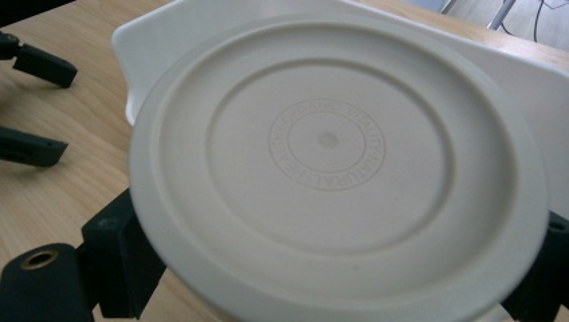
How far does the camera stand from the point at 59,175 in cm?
21.2

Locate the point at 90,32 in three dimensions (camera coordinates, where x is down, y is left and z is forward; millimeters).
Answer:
(-147, 220, 330)

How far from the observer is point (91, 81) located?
0.278m

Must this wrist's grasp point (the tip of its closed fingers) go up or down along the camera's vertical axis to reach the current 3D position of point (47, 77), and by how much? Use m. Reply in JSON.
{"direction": "up", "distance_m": 0.084}

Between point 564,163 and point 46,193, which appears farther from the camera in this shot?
point 46,193

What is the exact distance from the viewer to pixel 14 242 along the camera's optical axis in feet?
0.593

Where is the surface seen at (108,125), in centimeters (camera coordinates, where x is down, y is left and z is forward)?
(-3.0, 14.7, 24.3)

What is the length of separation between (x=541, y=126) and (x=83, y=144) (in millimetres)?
313

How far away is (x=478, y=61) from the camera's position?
0.171m

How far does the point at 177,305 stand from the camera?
0.161m

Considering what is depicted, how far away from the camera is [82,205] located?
0.197m

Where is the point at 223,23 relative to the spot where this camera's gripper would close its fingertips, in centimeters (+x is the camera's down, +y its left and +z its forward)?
(-11.5, 5.5, 11.1)

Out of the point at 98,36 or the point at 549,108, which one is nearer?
the point at 549,108

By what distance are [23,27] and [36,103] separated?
5.90 inches

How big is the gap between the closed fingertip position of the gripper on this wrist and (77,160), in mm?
199

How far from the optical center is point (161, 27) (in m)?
0.183

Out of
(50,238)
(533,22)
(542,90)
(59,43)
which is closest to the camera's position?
(542,90)

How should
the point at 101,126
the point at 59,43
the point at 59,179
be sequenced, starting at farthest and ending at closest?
the point at 59,43, the point at 101,126, the point at 59,179

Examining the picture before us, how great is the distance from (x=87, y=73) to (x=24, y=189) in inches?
5.33

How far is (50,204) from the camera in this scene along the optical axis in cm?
19.7

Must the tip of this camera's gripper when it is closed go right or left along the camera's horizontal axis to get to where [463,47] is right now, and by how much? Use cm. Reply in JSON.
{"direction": "right", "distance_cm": 9.8}

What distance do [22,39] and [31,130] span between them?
0.513ft

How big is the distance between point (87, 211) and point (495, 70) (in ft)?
0.890

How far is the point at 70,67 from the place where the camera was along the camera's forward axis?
0.261m

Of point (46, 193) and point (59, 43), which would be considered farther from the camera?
point (59, 43)

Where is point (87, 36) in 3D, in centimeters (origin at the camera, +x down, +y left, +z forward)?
(-14.1, 22.0, 32.5)
